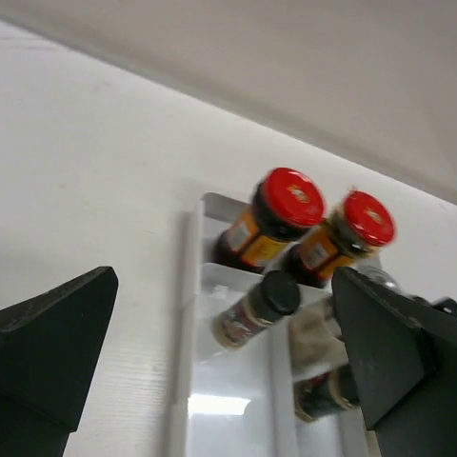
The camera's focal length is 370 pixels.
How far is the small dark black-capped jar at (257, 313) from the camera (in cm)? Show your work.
Physical size ≈ 3.4 cm
Endpoints: (243, 296), (268, 326)
Size in pixels = sqrt((268 - 243)^2 + (326 - 296)^2) = 39 px
Distance = focal length * physical size / size in pixels = 370 * 3.4 / 39 = 32.3 cm
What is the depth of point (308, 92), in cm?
60.8
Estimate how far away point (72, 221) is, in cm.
37.9
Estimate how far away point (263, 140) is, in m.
0.61
